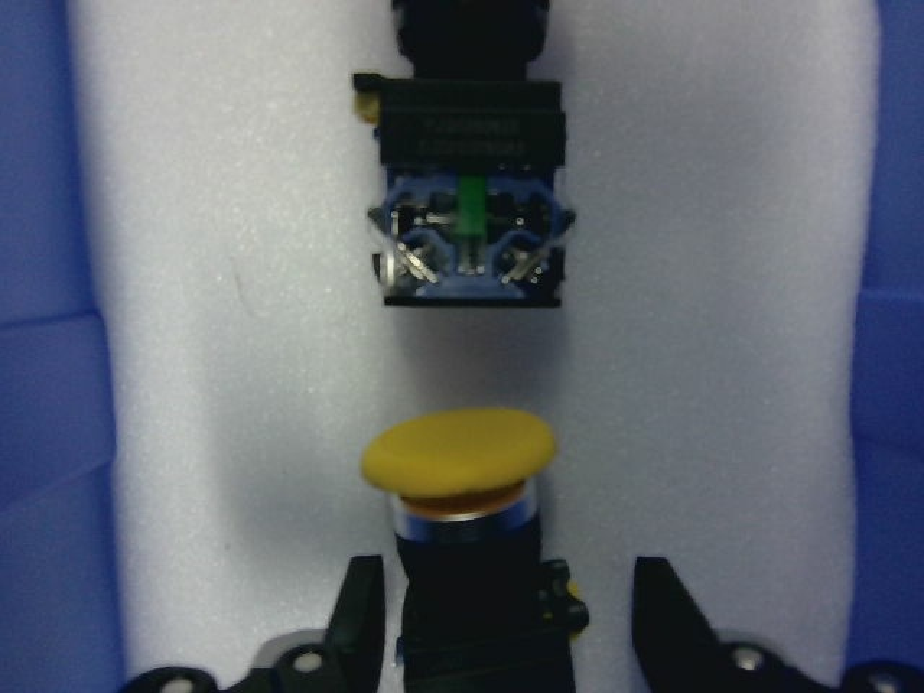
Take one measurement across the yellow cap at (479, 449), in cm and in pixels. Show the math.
True size ≈ 4.1 cm
Edge pixels: (363, 466), (553, 439)
Size in pixels = sqrt((553 - 363)^2 + (466 - 439)^2) = 192 px
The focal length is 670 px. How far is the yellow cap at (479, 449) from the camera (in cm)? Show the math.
Depth = focal length * true size / size in pixels = 670 * 4.1 / 192 = 14.3 cm
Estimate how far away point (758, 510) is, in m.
0.159
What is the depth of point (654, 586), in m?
0.138
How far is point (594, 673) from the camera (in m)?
0.162
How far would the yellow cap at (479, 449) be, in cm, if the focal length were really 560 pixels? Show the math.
Depth = focal length * true size / size in pixels = 560 * 4.1 / 192 = 12.0 cm
